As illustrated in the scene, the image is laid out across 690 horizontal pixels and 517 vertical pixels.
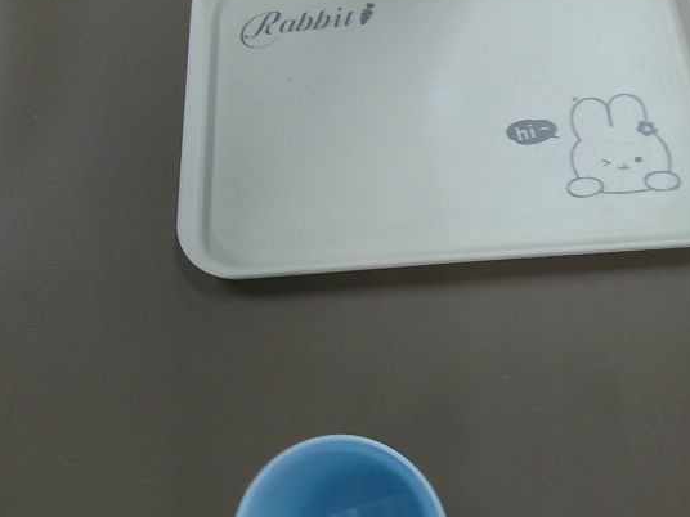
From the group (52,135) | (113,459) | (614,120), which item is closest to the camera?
(113,459)

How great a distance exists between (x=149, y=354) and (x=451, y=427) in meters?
0.163

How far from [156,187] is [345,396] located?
6.62 inches

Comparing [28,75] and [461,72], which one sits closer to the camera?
[461,72]

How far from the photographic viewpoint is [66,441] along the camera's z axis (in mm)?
313

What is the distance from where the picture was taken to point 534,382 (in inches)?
11.47

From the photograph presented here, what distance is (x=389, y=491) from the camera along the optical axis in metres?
0.270

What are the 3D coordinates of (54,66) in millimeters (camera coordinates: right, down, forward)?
(-189, -126, 398)

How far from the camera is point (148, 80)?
15.14 inches

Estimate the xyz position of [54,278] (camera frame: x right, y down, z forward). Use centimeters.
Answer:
(-16.5, 1.1, 34.6)

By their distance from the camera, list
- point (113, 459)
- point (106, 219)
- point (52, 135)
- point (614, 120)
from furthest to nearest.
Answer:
point (52, 135) > point (106, 219) > point (614, 120) > point (113, 459)

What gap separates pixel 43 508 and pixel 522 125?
327 mm

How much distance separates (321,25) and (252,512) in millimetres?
292

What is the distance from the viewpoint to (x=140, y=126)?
1.225 ft

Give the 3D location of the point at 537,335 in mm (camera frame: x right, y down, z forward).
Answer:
(98, 39, 299)

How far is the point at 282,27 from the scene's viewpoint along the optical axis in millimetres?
384

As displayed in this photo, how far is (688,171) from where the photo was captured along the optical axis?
31.7cm

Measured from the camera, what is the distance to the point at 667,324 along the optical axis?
292 mm

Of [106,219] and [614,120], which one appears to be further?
[106,219]

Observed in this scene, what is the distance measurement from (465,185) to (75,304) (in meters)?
0.228

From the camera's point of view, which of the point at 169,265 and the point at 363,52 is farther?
the point at 363,52

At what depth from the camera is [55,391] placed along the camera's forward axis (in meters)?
0.323

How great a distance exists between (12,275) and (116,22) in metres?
0.180
